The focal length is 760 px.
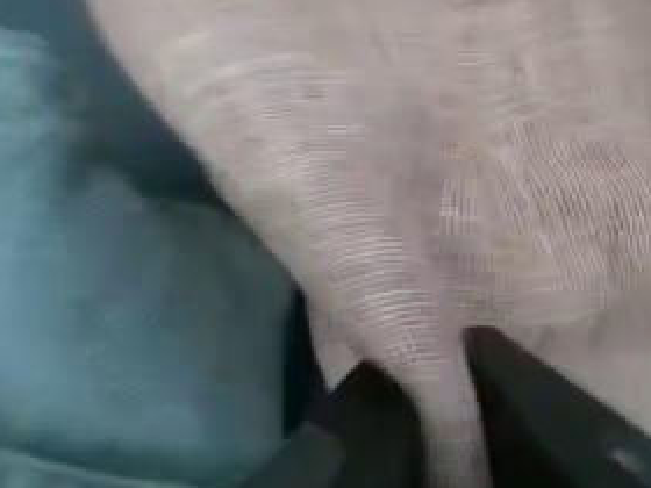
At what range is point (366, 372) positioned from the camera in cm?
8.8

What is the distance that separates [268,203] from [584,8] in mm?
82

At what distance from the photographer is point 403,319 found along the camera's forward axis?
0.093 m

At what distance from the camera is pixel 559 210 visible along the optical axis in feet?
0.419

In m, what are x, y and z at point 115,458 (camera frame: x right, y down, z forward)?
(-0.037, 0.038, 0.137)

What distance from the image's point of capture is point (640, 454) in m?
0.066

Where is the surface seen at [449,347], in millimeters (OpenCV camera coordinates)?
(15, 13, 93)

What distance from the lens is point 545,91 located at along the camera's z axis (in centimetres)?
13.6

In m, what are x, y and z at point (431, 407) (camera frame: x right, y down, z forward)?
(0.012, 0.019, 0.086)

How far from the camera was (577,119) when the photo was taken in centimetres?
13.6

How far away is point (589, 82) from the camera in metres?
0.139

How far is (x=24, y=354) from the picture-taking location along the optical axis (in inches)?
5.36

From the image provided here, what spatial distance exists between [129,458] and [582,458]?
9.3 centimetres

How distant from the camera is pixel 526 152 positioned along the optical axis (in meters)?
0.131

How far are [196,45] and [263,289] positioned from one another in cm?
5.4

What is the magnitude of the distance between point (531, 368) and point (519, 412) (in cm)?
1.3
